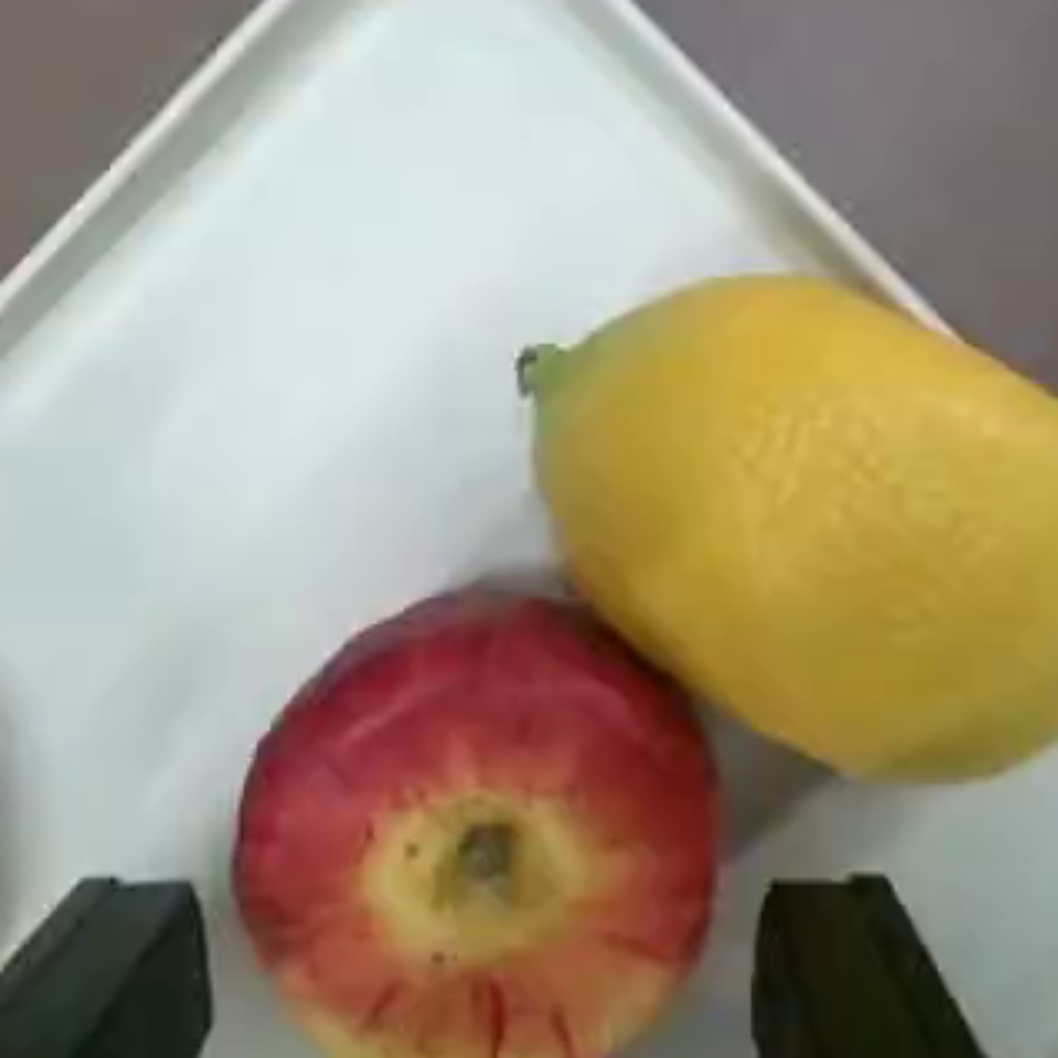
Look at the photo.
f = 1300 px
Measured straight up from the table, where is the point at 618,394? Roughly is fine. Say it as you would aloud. forty-five millimetres
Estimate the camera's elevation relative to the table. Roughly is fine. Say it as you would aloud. two hundred sixteen millimetres
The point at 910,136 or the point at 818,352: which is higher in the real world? the point at 818,352
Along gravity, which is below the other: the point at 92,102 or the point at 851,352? the point at 92,102
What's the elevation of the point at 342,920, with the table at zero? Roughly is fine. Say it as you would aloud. fifty-nine millimetres
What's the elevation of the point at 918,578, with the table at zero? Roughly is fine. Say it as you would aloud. sixty-one millimetres
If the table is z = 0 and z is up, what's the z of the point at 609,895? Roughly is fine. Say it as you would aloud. fifty-four millimetres
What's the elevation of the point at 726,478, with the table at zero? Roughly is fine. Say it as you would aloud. fifty-nine millimetres
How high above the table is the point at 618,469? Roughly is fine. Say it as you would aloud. fifty millimetres
